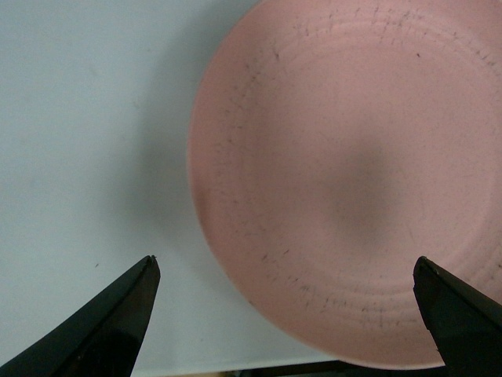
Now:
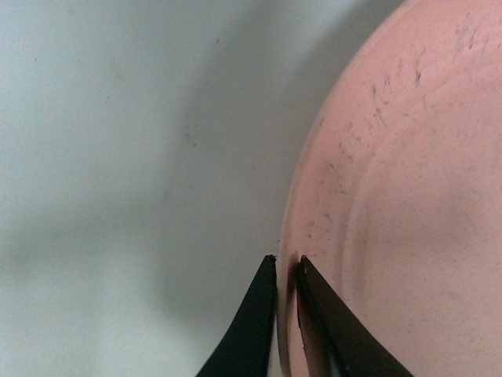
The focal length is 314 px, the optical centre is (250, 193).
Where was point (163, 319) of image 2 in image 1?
[122, 206]
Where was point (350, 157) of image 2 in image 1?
[223, 101]
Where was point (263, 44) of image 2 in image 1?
[175, 46]
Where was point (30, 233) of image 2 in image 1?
[47, 160]
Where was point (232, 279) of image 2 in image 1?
[162, 180]
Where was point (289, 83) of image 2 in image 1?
[191, 66]
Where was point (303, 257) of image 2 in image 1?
on the gripper
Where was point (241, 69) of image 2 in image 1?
[162, 61]
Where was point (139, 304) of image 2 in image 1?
[107, 198]
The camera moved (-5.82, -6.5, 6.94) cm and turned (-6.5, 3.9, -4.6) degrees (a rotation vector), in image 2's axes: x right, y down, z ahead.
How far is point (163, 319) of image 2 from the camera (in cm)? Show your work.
In image 1: (122, 206)
Lens distortion: small
Without the rotation = (122, 206) rotated by (6.5, -3.9, 4.6) degrees = (97, 159)
Parallax in y = 159 - 319 = -160 px
Pixels from centre = 159 - 193 = -34 px
Depth = (focal length * move down - pixels from centre * move ahead) / parallax = (314 * (-6.5) - (-34) * 6.94) / (-160) = (-2041 - (-235.96)) / (-160) = -1805.04 / (-160) = 11.3 cm
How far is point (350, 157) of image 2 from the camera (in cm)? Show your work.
In image 1: (223, 101)
Lens distortion: small
Without the rotation = (223, 101) rotated by (6.5, -3.9, 4.6) degrees = (209, 57)
Parallax in x = 209 - 350 = -141 px
Pixels from centre = 209 - 250 = -41 px
Depth = (focal length * move right - pixels from centre * move ahead) / parallax = (314 * (-5.82) - (-41) * 6.94) / (-141) = (-1827.48 - (-284.54)) / (-141) = -1542.94 / (-141) = 10.9 cm
